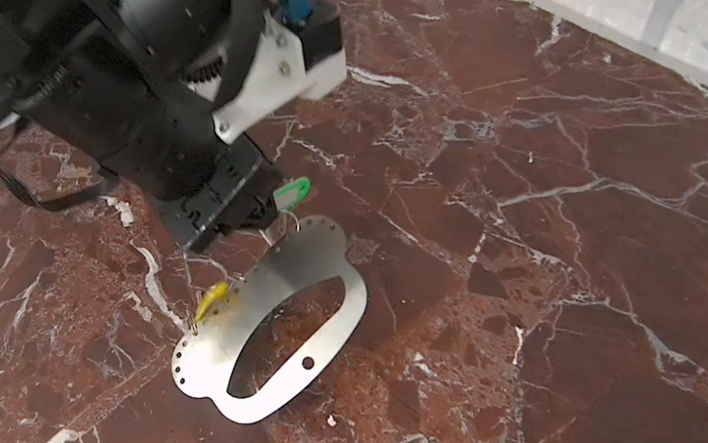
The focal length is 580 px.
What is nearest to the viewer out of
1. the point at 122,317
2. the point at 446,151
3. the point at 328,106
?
the point at 122,317

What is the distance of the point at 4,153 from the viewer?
0.58 metres

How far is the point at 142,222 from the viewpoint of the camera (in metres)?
0.51

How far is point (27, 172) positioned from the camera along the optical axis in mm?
555

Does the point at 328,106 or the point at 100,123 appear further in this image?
the point at 328,106

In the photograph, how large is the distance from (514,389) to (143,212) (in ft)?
1.08

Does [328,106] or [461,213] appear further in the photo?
[328,106]

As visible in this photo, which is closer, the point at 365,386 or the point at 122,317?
the point at 365,386

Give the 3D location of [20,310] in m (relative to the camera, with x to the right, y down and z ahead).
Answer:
(-0.286, 0.073, 0.449)

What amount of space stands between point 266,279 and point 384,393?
0.11 metres

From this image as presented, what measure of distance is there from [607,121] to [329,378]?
32.1 centimetres

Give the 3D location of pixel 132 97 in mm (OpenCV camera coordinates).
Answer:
(-104, -54, 255)

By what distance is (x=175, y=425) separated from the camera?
388 mm

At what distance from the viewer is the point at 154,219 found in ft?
1.67

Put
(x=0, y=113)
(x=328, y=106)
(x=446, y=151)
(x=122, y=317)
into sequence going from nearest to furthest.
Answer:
(x=0, y=113) → (x=122, y=317) → (x=446, y=151) → (x=328, y=106)

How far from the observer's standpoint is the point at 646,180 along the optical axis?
0.51 m

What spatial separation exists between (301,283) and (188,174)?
14.0 cm

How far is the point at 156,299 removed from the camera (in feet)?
1.49

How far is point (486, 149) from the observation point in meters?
0.54

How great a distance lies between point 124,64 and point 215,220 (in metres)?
0.10

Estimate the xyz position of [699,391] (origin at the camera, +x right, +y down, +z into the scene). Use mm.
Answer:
(195, 94, 409)

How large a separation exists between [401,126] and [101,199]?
0.958ft

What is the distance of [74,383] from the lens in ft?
1.33
